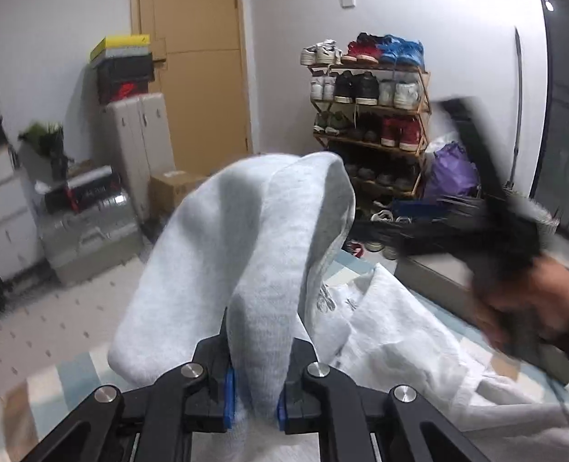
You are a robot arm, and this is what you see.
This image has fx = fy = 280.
Tell me the distance from the camera to the point at (46,99). (Unit: metres) Leave out the unit. 1.12
Of the point at (237,78) and the point at (92,247), which lies nearer to the camera? point at (92,247)
which one is more distant the point at (367,132) or the point at (263,411) point at (367,132)
What's the depth to the point at (271,112), in metres? Leave out the unit. 2.19
Estimate depth: the point at (69,167). (Unit: metres) Leave out the unit. 1.30
How far apart, point to point, are the point at (367,132) and the point at (263,411), in metres? Leave out the unit. 1.54
Determine the distance from the point at (69,167) to the point at (92,247). (Unit: metres) Leave out the unit. 0.66
